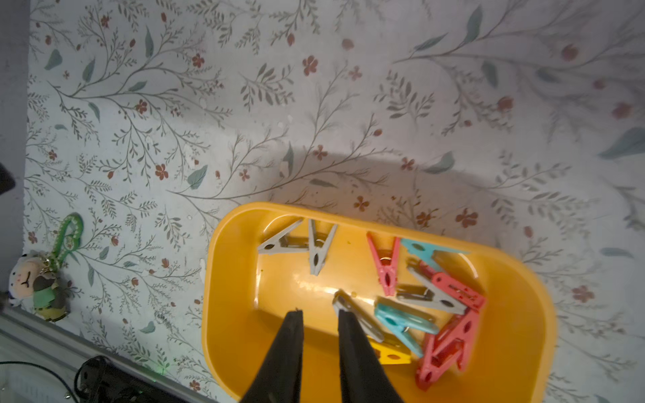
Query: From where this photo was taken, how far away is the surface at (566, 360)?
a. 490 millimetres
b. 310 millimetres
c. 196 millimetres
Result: c. 196 millimetres
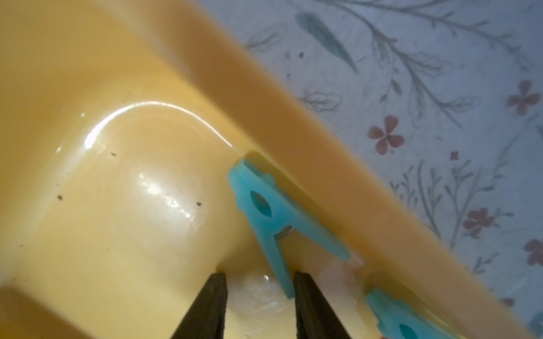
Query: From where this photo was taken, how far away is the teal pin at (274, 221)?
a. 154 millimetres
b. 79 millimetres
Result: b. 79 millimetres
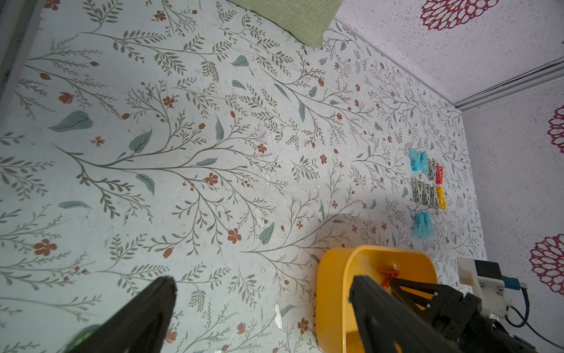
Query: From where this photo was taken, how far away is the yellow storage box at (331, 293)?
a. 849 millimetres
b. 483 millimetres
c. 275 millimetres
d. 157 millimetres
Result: c. 275 millimetres
